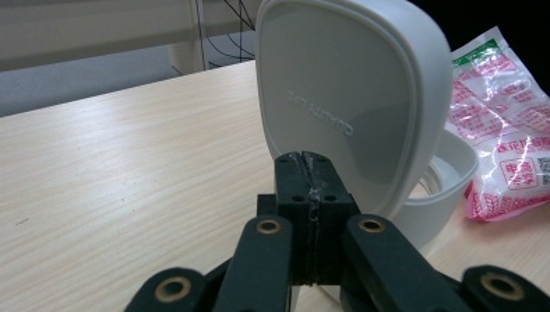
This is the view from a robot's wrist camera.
How far does the camera sit from the point at 3,41?

1182 millimeters.

How far is the point at 129,176 from where the picture was taken?

285 millimeters.

Compared with the point at 380,55, is the point at 503,200 closer to the camera? True or false?

False.

Which is closer: the point at 91,151, the point at 295,204?

The point at 295,204.

Is the point at 50,16 at less than 880 millimeters from the camera? True or false?

False.

